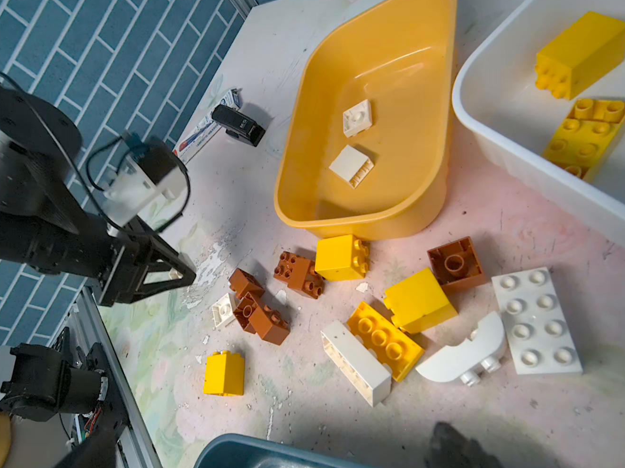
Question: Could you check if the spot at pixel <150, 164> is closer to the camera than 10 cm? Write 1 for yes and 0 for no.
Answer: 0

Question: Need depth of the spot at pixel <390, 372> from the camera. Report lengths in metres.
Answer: 0.252 m.

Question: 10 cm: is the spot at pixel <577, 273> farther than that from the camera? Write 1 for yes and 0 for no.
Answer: 1

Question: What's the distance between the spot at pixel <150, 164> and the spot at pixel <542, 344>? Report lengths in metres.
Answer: 0.315 m.

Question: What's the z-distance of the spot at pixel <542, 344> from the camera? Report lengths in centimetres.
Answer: 21.9 cm.

